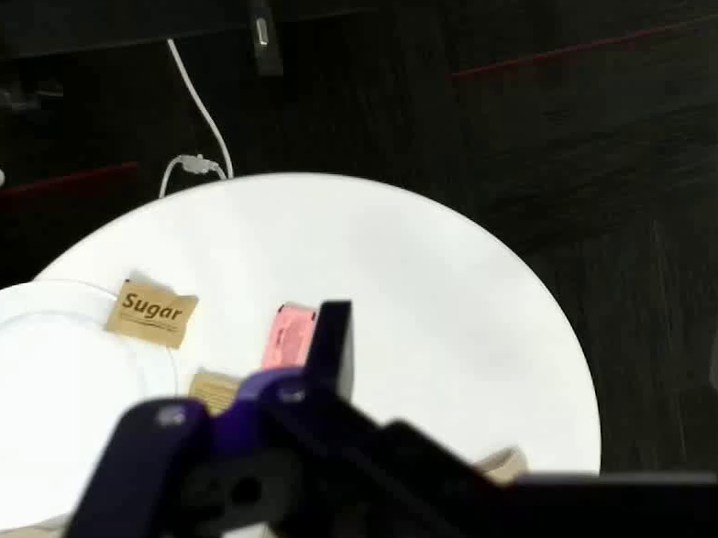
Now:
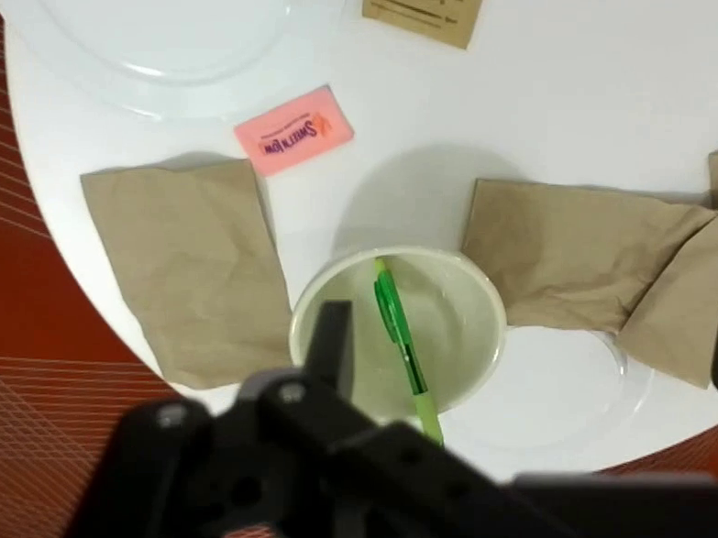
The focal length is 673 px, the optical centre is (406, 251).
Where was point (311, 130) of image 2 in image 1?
hidden
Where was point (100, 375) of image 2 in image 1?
out of view
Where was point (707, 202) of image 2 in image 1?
hidden
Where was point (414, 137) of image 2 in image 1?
hidden
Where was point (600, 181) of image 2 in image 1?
hidden
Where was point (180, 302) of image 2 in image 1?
out of view
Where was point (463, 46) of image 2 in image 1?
hidden
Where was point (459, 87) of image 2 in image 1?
hidden
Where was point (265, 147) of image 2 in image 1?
hidden
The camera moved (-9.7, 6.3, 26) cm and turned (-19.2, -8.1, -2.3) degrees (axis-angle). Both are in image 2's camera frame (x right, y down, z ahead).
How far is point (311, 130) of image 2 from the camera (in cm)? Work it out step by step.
Match in image 1: hidden, so can't triangulate
Estimated depth ~ 39.8 cm
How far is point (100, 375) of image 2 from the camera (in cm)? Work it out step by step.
Match in image 1: out of view, so can't triangulate
Estimated depth ~ 80.0 cm
